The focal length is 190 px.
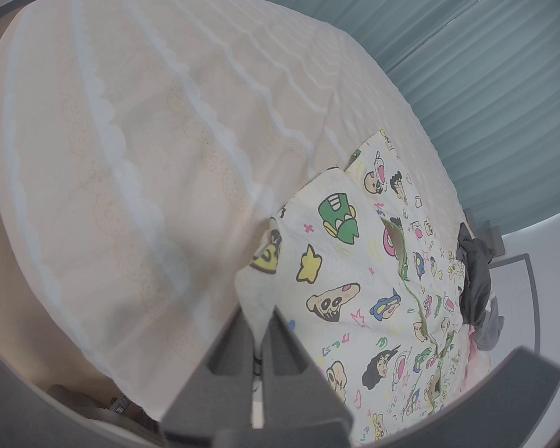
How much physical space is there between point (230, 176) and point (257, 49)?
0.743 ft

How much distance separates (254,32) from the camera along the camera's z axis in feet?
0.72

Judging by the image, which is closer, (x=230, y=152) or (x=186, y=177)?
(x=186, y=177)

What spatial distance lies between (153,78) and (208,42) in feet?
0.35

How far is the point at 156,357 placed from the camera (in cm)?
8.4

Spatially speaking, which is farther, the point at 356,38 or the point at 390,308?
the point at 356,38

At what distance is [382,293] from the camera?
0.553 feet

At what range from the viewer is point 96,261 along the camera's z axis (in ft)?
0.25

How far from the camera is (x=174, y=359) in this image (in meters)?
0.09

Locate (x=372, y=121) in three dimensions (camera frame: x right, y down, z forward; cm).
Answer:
(20.4, -21.3, 35.5)

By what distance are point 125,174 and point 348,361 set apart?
0.683 feet

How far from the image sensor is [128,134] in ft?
0.30

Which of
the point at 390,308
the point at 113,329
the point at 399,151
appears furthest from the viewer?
the point at 399,151

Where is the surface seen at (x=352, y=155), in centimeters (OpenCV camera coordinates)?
(9.9, -9.0, 24.0)

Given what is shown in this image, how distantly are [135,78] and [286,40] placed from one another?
1.039 ft

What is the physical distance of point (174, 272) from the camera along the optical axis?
9.8 cm

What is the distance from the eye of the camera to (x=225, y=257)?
11.6cm

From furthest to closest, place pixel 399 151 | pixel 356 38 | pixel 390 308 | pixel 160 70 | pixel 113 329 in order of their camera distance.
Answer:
pixel 356 38 → pixel 399 151 → pixel 390 308 → pixel 160 70 → pixel 113 329

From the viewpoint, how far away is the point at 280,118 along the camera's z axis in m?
0.18

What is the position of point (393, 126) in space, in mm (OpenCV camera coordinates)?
(325, -258, 452)

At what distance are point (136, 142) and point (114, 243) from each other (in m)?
0.07

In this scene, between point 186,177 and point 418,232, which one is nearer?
point 186,177
